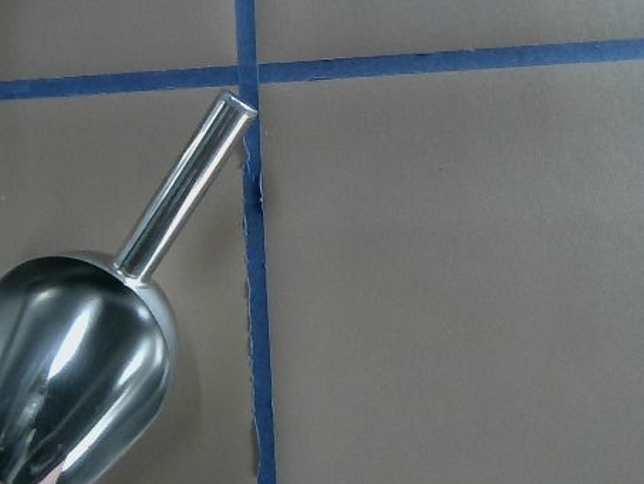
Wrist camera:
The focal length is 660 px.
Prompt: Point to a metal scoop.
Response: x=64, y=385

